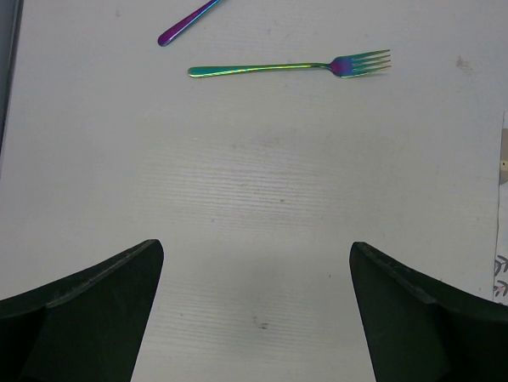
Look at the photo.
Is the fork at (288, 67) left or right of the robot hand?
Right
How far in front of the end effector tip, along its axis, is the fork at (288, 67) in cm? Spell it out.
Twenty-six centimetres
